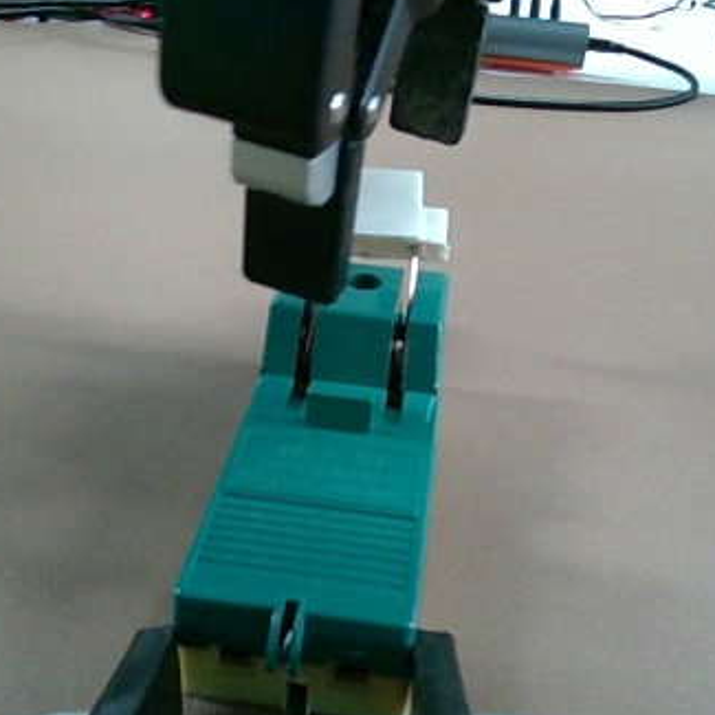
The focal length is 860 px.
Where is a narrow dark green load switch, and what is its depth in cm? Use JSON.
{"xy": [300, 579], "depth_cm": 15.1}
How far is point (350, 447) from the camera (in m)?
0.181
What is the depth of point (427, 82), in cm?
22.2
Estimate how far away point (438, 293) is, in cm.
20.6
